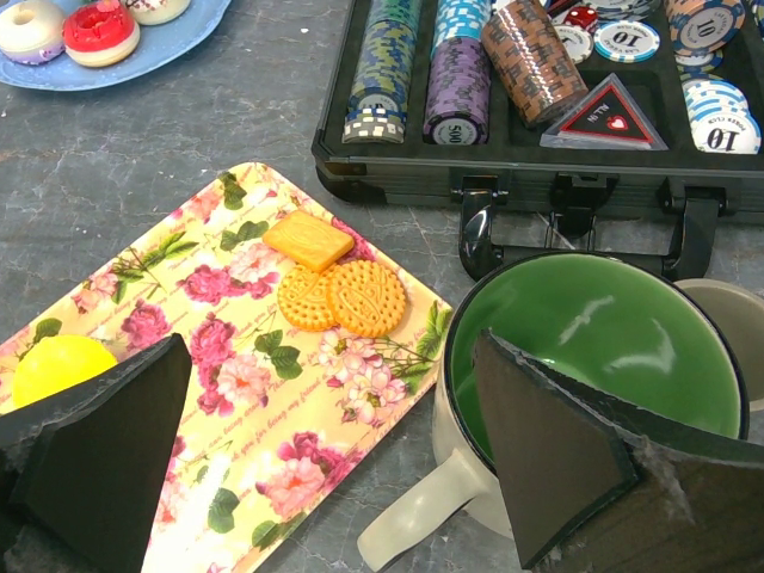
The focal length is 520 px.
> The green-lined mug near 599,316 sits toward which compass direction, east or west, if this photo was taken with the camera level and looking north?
east
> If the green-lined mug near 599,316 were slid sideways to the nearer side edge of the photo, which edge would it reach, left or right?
right
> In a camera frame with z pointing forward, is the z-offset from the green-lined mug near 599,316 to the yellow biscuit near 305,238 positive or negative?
positive
